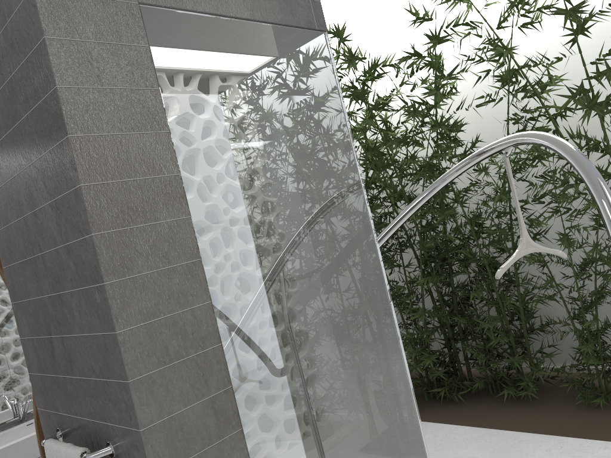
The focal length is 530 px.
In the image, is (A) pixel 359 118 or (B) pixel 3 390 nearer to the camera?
(B) pixel 3 390

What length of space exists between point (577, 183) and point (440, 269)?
131 centimetres

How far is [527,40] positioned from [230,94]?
3.59 meters

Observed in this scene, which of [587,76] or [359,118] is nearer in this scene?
[587,76]

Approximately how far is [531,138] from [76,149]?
1807 millimetres

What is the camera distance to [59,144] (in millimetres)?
1433

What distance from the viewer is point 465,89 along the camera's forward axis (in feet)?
16.1

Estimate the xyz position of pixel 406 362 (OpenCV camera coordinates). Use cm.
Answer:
(43, 57, 225)

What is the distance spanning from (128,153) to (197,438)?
835mm

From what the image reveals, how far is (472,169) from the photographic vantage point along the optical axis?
4586mm

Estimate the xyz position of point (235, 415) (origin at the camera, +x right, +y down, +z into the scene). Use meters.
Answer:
(-0.21, 0.57, 1.61)

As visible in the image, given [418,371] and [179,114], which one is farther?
[418,371]

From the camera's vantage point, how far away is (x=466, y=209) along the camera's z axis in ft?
16.7

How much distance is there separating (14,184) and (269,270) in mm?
876

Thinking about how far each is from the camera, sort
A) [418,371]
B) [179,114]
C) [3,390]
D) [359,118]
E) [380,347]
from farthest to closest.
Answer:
[359,118] > [418,371] > [3,390] > [380,347] > [179,114]

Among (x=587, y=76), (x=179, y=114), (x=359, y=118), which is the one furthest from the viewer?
(x=359, y=118)

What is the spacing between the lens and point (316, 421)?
1.84m

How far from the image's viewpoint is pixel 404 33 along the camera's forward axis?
5234mm

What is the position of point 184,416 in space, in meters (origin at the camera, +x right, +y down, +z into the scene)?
(-0.34, 0.53, 1.49)

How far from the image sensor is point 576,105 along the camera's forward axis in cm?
345

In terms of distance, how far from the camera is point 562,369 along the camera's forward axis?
4.41 meters

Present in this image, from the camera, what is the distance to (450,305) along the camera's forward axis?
4.89 metres

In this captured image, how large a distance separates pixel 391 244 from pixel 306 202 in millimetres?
3184
